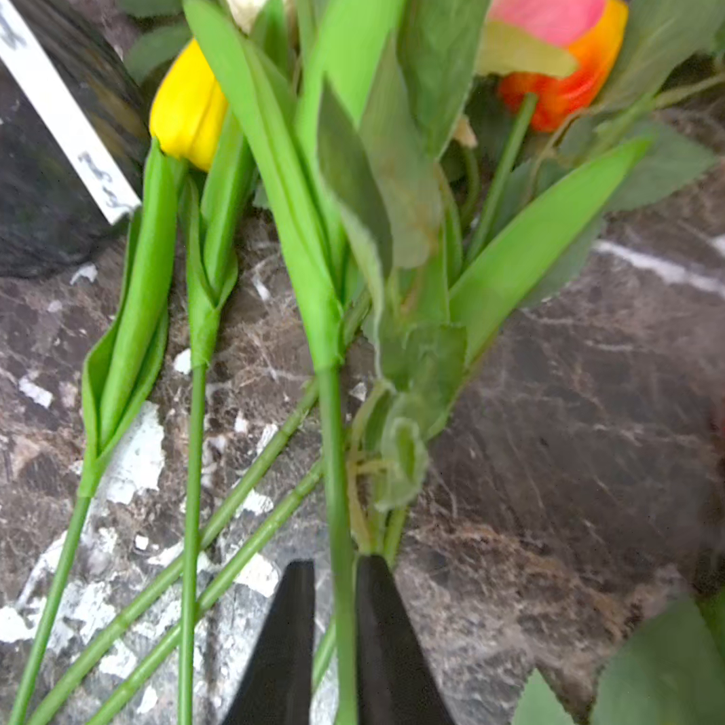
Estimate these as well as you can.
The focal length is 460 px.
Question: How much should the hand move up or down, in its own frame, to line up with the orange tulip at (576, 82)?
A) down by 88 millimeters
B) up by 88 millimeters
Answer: B

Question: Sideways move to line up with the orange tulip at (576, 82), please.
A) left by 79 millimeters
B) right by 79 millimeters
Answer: B

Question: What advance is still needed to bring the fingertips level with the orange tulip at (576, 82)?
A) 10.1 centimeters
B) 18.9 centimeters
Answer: A

